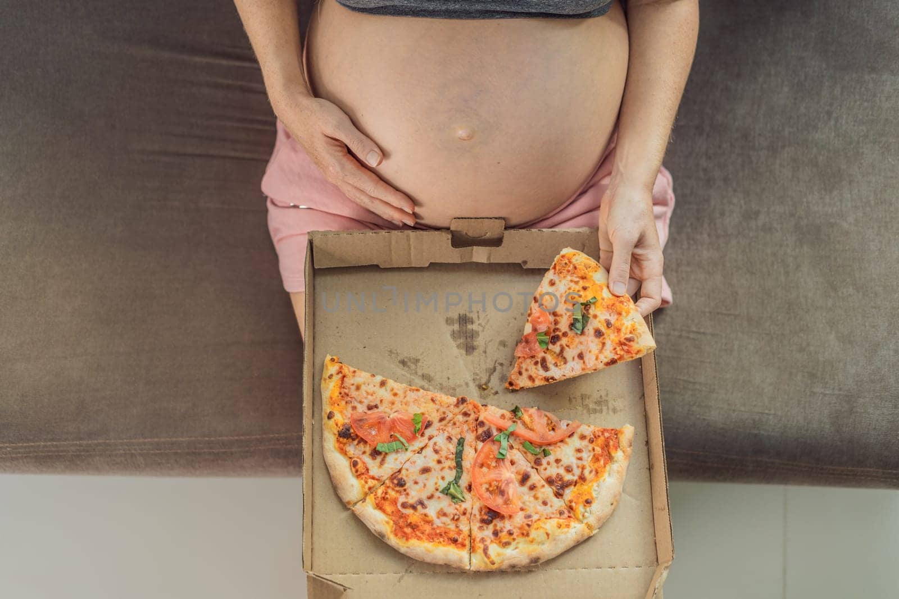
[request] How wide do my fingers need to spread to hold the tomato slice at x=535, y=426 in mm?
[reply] 33 mm.
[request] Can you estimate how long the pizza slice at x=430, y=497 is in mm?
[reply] 152 mm.
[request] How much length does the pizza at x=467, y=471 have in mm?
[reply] 275 mm.
